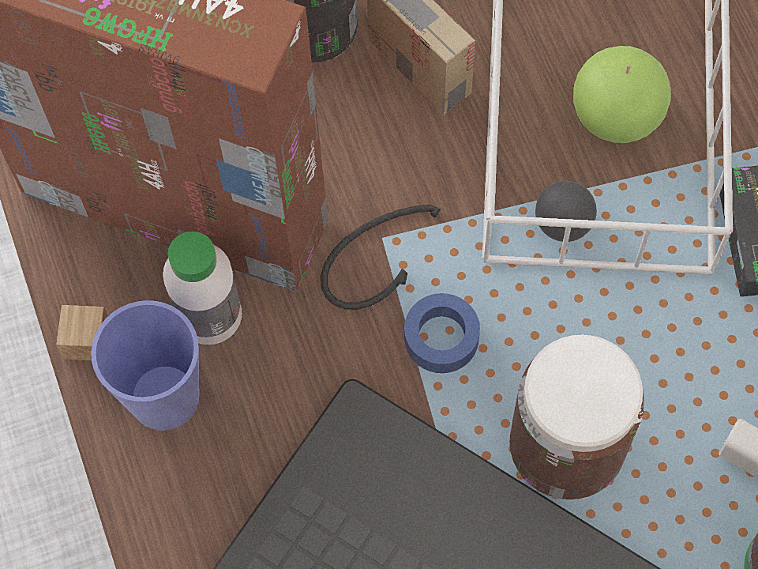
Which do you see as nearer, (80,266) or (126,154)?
(126,154)

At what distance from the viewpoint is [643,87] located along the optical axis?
1.170 meters

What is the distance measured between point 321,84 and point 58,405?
0.818 m

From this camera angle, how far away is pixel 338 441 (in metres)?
1.128

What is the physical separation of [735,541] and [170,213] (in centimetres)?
43.4

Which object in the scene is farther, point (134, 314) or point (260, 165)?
point (134, 314)

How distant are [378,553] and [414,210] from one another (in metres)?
0.251

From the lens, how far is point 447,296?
115.8 cm

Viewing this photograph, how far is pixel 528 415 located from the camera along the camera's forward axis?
3.389 ft

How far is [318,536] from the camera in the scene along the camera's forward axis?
110.3 cm

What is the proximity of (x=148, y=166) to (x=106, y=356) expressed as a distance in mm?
126

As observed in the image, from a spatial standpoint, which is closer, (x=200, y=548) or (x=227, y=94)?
(x=227, y=94)

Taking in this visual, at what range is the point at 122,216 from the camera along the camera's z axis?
1177mm

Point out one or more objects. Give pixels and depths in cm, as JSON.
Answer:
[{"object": "box", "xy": [170, 122], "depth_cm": 99.9}]

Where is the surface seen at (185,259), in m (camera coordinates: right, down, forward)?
(-0.124, -0.016, 1.075)

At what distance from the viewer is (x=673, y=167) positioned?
1.214 m

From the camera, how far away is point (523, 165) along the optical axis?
121.7cm

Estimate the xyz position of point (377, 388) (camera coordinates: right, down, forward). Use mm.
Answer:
(-1, 71, 1155)
